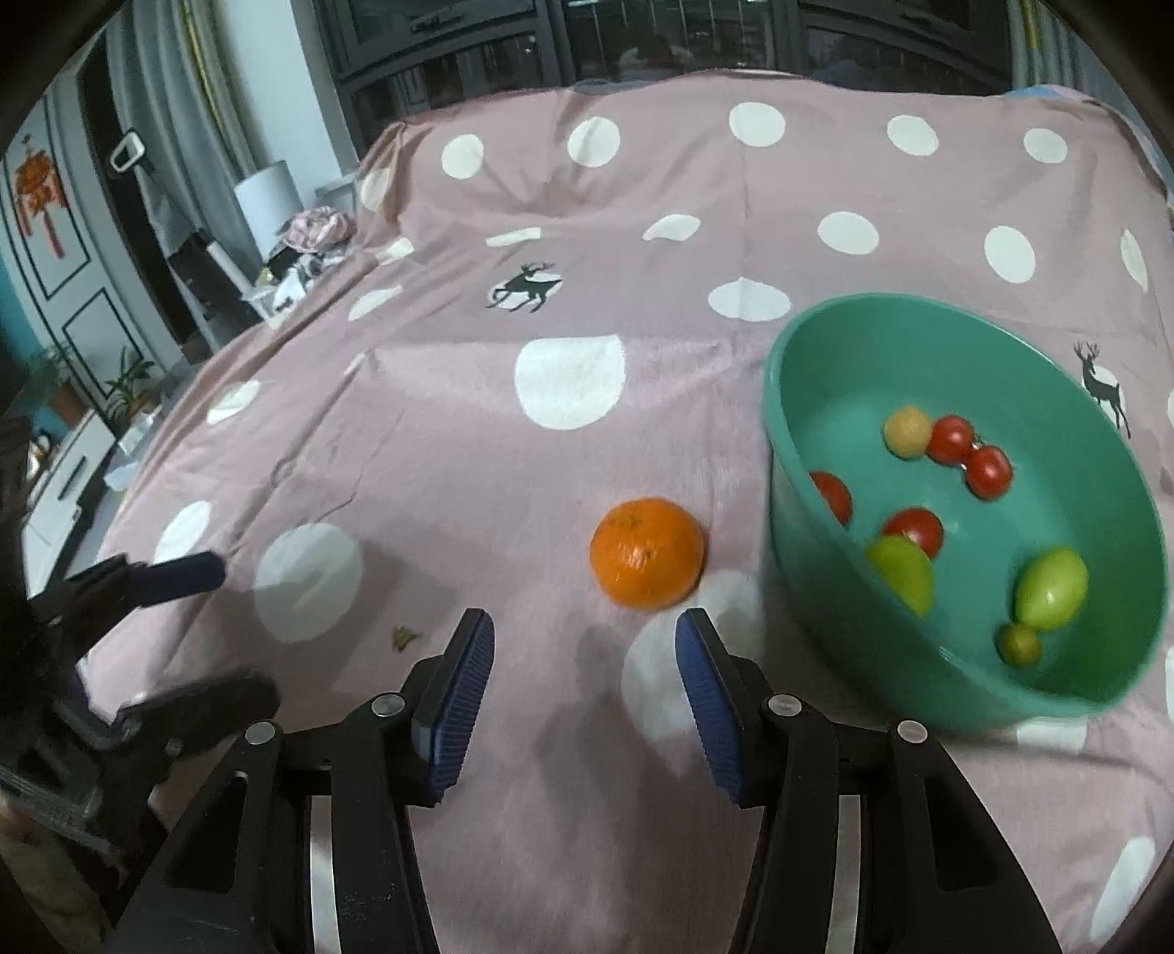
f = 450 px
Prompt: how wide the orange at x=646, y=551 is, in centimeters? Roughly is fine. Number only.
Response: 4

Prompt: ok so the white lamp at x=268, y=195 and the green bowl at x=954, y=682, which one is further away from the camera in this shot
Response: white lamp

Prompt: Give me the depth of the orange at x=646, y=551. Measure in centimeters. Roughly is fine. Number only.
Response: 16

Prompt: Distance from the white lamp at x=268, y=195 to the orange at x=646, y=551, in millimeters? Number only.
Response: 1279

